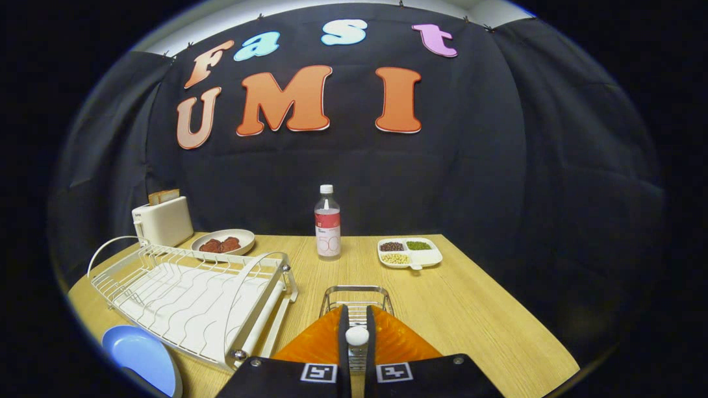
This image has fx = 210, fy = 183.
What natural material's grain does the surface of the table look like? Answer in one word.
Wood

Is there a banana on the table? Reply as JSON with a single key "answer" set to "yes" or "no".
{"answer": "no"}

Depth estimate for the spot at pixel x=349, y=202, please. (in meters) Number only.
0.684

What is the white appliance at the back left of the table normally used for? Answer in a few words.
Toasting bread

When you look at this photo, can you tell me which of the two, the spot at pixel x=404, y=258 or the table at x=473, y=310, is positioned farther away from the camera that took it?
spot at pixel x=404, y=258

